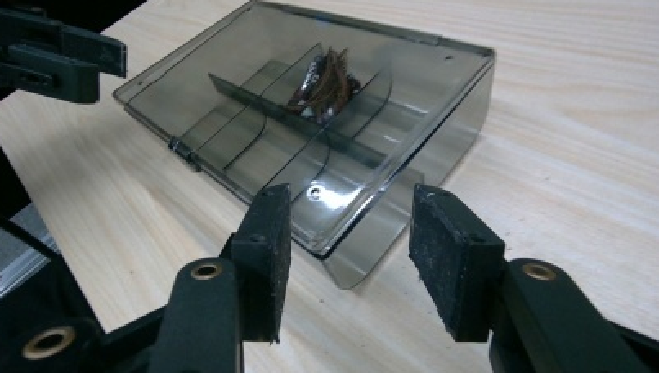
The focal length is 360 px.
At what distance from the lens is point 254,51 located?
0.28 m

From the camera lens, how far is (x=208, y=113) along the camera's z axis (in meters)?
0.27

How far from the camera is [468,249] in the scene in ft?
0.23

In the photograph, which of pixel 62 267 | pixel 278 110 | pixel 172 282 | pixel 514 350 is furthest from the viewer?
pixel 62 267

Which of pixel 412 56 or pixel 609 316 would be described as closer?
pixel 609 316

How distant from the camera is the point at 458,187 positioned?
0.18m

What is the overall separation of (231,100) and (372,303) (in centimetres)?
18.2

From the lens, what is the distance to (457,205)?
0.283 ft

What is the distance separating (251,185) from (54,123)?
0.821 feet

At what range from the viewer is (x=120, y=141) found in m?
0.28

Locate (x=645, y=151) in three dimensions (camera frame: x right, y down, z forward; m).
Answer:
(0.146, -0.016, 0.167)

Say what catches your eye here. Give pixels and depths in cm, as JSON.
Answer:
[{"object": "box lid", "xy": [327, 197], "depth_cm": 19.5}]

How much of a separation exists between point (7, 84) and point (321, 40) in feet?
0.59

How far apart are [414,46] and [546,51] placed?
0.314 feet

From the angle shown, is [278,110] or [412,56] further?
[278,110]

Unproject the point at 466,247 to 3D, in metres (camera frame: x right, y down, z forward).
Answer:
(0.027, 0.012, 0.070)

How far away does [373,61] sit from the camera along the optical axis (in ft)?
0.72

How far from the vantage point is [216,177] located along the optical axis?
16.4 cm
